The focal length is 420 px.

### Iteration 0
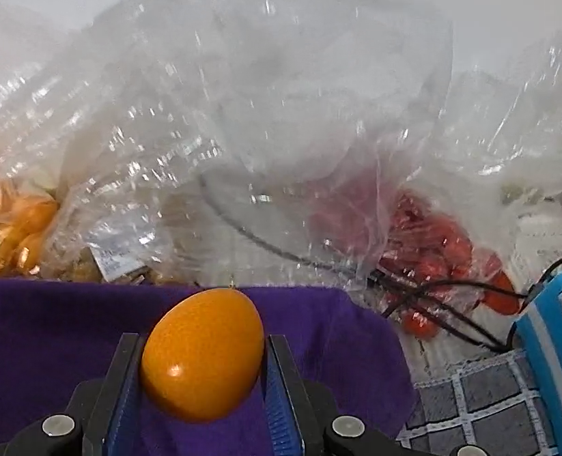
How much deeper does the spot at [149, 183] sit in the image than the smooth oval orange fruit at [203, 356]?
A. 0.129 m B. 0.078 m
A. 0.129 m

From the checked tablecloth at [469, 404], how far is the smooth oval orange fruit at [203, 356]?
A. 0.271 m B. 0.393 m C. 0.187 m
C. 0.187 m

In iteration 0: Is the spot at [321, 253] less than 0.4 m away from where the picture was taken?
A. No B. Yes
B. Yes


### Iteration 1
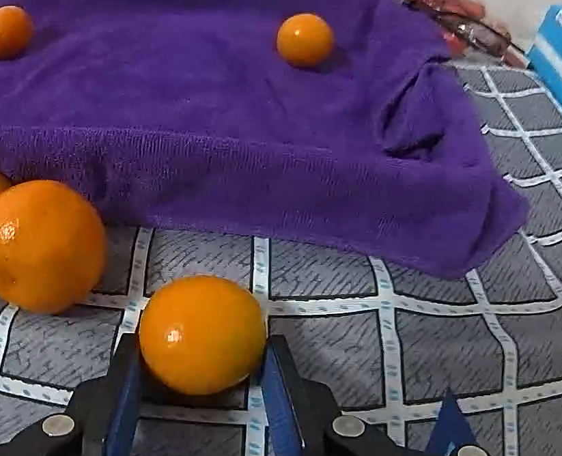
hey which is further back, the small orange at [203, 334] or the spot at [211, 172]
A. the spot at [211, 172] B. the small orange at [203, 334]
A. the spot at [211, 172]


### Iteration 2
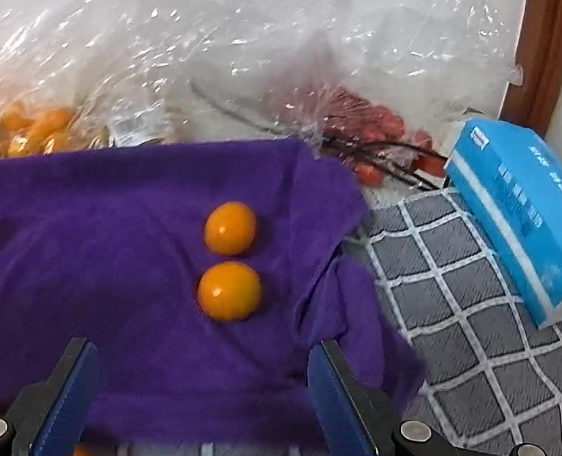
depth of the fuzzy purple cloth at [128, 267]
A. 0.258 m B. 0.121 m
A. 0.258 m


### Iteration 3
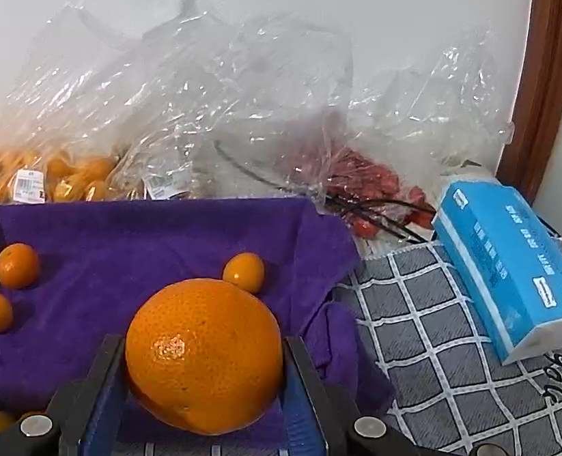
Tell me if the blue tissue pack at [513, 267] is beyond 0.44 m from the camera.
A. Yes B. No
B. No


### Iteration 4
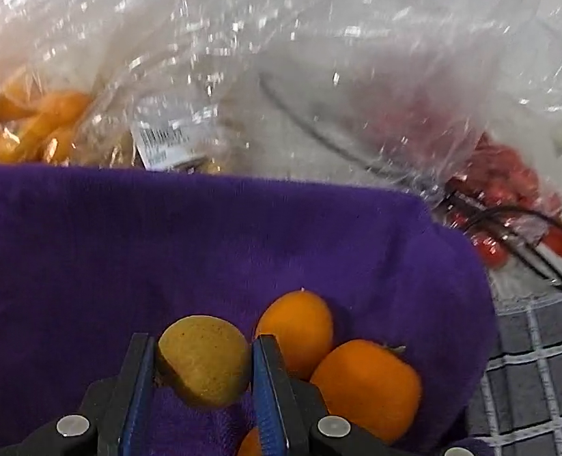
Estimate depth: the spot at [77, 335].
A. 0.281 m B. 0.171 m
B. 0.171 m

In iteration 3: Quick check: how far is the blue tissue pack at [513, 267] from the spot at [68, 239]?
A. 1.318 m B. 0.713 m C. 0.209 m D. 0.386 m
D. 0.386 m

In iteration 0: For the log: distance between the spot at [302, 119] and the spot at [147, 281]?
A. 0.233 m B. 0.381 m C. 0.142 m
C. 0.142 m

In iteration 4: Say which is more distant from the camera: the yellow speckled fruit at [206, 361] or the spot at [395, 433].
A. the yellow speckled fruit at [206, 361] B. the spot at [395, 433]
B. the spot at [395, 433]

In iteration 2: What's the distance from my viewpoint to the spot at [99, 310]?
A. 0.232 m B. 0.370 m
A. 0.232 m

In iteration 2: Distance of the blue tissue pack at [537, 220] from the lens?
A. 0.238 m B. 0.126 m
A. 0.238 m

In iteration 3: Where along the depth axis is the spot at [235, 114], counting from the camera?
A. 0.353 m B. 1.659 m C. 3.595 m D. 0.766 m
A. 0.353 m

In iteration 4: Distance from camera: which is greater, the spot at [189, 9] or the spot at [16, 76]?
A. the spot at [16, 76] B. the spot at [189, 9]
A. the spot at [16, 76]

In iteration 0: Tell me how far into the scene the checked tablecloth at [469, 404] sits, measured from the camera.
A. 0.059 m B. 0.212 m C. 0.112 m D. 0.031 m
B. 0.212 m

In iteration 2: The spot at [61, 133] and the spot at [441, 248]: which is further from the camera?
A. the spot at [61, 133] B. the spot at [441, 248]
A. the spot at [61, 133]

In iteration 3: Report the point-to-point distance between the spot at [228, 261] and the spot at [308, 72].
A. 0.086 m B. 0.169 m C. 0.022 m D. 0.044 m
B. 0.169 m

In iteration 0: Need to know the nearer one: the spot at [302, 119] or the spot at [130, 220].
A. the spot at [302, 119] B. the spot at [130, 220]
A. the spot at [302, 119]

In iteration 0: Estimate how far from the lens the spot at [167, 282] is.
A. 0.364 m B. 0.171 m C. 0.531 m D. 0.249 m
D. 0.249 m

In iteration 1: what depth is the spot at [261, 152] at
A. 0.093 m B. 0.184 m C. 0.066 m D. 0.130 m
D. 0.130 m

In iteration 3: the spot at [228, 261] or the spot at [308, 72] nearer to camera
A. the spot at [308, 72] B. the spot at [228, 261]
A. the spot at [308, 72]

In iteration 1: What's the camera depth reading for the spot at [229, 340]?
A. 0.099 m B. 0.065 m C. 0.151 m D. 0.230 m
A. 0.099 m

